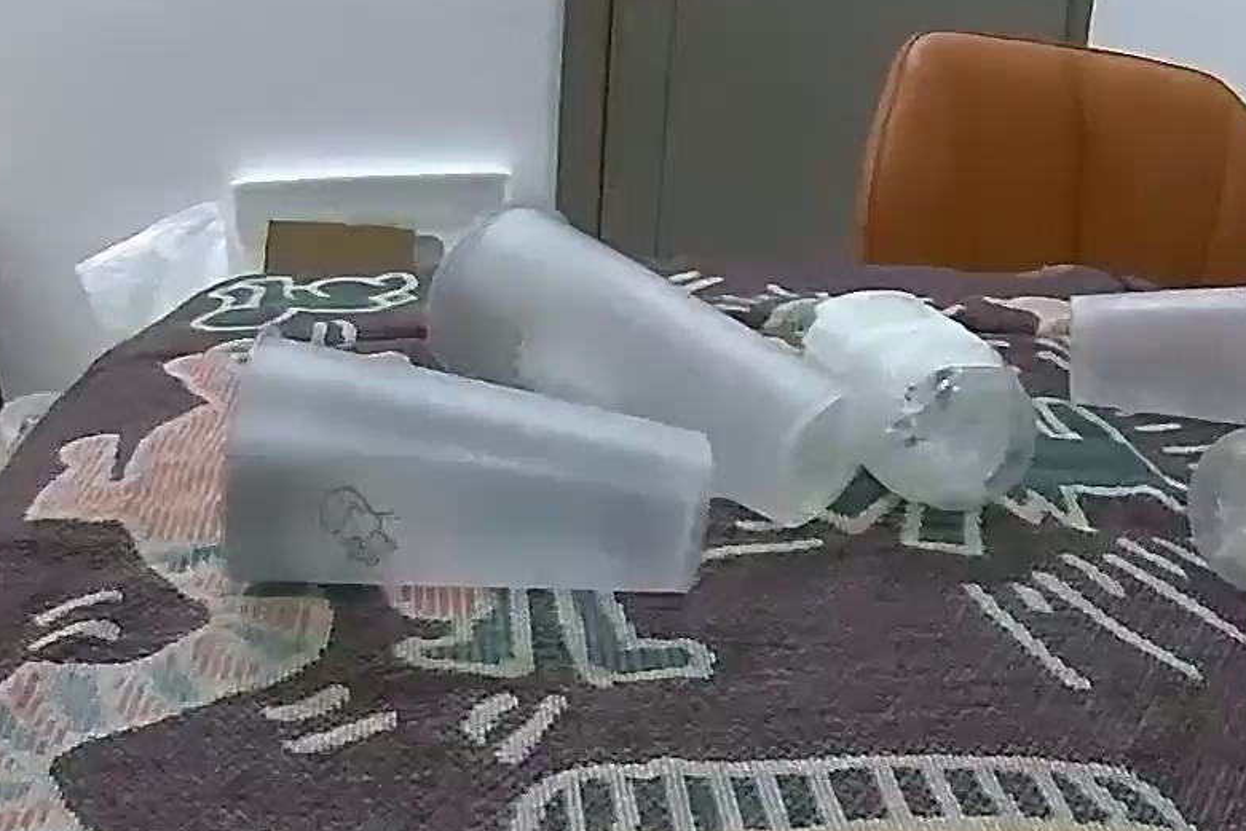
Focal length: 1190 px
> What size is the frosted cup @ (364, 468) along its longest edge (millimetres)? Format: JSON
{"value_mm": 148}
> Give your best guess for how wide the frosted cup @ (364, 468) is. Give it in millimetres. Format: JSON
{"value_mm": 64}
> What's the depth of the frosted cup @ (364, 468) in this frame (millimetres)? Format: JSON
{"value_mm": 336}
